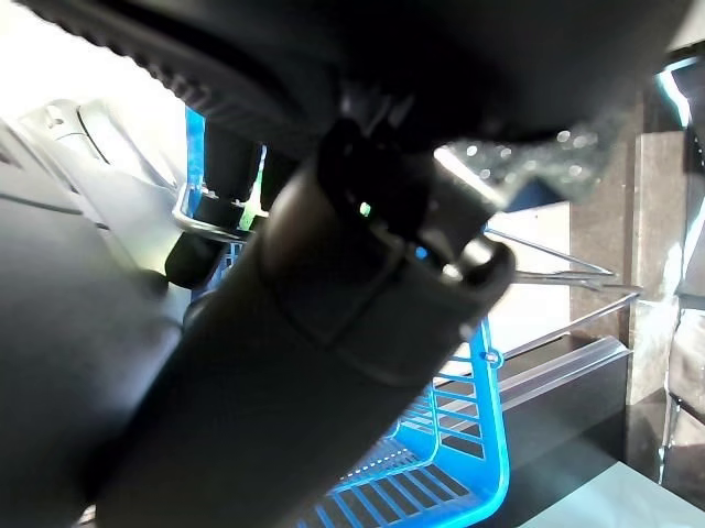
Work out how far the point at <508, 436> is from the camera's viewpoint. 595 millimeters
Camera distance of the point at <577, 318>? 773 millimeters
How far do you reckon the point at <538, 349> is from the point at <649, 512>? 368 millimeters
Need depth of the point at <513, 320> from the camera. 712 millimeters
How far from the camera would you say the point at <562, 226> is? 728 millimeters
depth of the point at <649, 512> 633 millimeters
